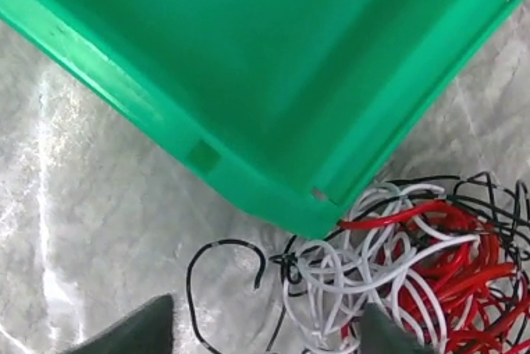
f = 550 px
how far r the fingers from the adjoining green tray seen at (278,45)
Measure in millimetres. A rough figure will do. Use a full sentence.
The distance from the fingertips to the adjoining green tray seen at (278,45) is 104 mm.

